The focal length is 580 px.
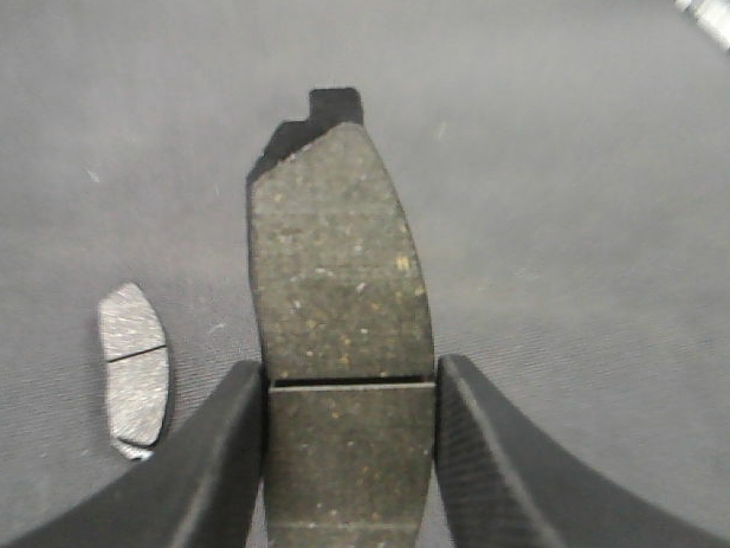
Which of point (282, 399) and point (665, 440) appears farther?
point (665, 440)

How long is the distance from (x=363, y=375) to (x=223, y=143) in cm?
37.3

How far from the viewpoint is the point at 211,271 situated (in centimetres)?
39.0

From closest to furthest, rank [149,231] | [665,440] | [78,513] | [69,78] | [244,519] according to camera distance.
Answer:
[78,513] → [244,519] → [665,440] → [149,231] → [69,78]

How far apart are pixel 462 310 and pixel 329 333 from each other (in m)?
0.290

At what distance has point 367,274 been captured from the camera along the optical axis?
0.118 metres

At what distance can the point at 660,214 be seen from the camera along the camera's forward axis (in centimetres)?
47.2

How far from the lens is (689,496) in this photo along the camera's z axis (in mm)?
353

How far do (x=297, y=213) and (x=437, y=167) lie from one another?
36.4cm

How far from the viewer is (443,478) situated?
0.112m

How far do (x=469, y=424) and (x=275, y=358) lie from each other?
42mm

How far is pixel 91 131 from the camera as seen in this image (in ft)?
1.456

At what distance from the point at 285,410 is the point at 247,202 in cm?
4.4

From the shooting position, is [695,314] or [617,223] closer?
[695,314]

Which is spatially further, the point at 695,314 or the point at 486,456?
the point at 695,314

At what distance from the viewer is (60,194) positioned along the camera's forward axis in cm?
40.8

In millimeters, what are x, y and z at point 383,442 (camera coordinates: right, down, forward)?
(4, 34, 121)

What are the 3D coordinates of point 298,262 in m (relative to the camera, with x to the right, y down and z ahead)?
(-0.014, -0.002, 0.119)

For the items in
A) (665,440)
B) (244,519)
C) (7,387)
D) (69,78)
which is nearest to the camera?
(244,519)

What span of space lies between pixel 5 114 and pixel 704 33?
2.237ft

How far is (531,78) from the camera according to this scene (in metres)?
0.550

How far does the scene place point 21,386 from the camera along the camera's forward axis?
0.334 m

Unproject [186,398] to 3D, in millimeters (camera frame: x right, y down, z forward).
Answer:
(-104, 72, 342)
